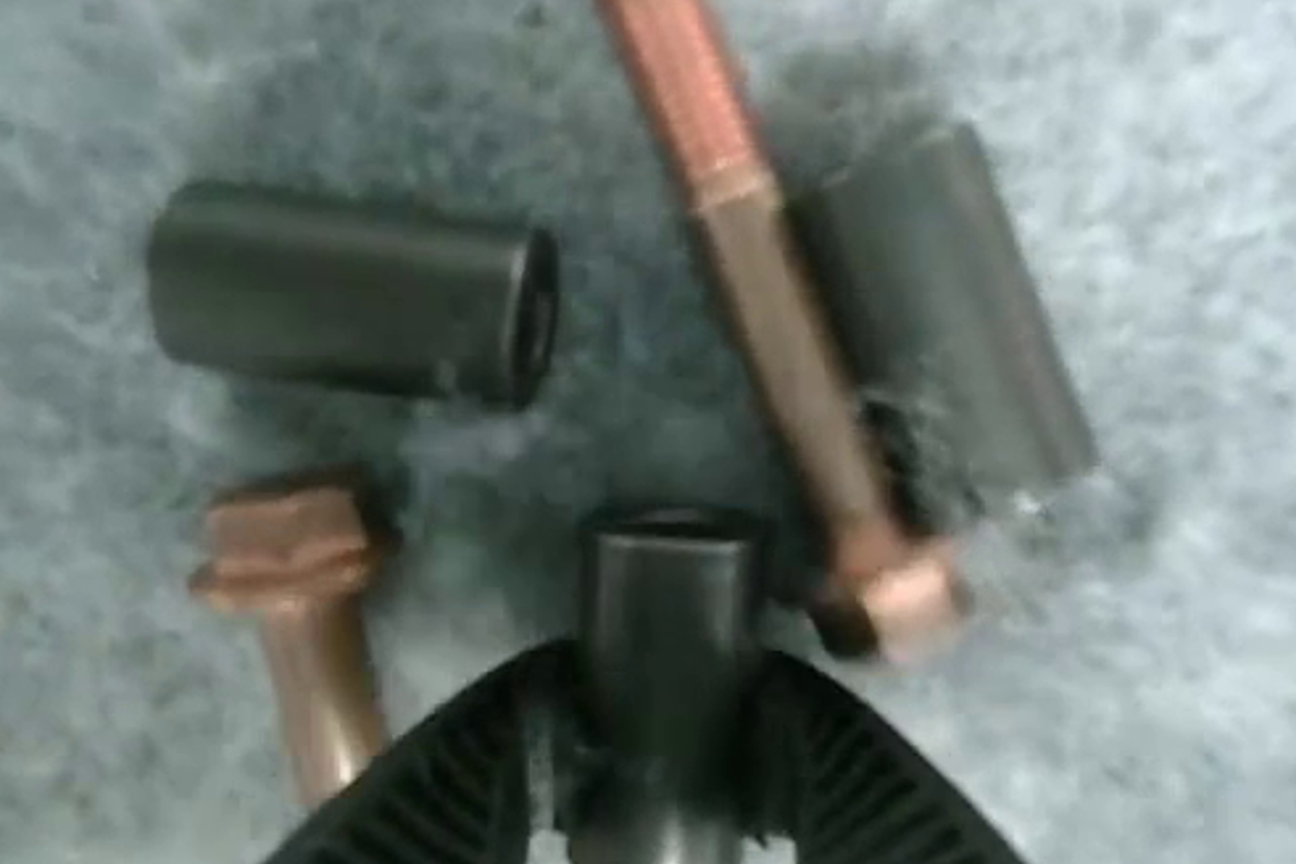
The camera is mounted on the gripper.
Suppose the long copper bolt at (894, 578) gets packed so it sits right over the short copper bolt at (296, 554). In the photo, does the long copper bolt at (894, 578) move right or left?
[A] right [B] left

B

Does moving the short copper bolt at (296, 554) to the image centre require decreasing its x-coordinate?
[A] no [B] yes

A

